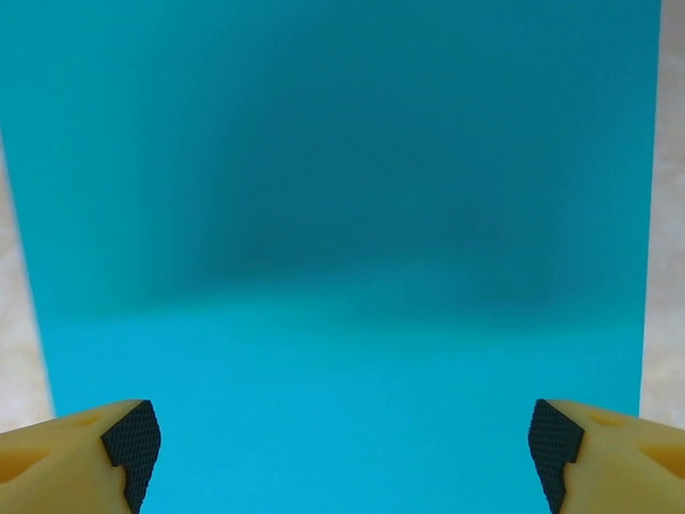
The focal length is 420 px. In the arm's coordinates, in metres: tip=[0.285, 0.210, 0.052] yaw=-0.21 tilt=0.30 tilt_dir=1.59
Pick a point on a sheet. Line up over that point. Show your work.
Sheet: at (343, 268)
Where the gripper would land: (353, 350)
Offset right in the image: about -0.004 m
Offset up in the image: about 0.027 m
Image right, in the arm's axes = (cos(yaw), sin(yaw)) = (cos(-0.21), sin(-0.21)) = (0.978, -0.208)
Image up, in the arm's axes = (-sin(yaw), cos(yaw)) = (0.208, 0.978)
Move = offset right * image right + offset up * image up = -0.004 * (0.978, -0.208) + 0.027 * (0.208, 0.978) = (0.002, 0.027) m
Target = tip + move = (0.285, 0.210) + (0.002, 0.027) = (0.287, 0.237) m
Distance to move = sqrt(0.002^2 + 0.027^2) = 0.027 m
Lined up before the move (within 0.02 m)? 0.027 >= 0.02, so no
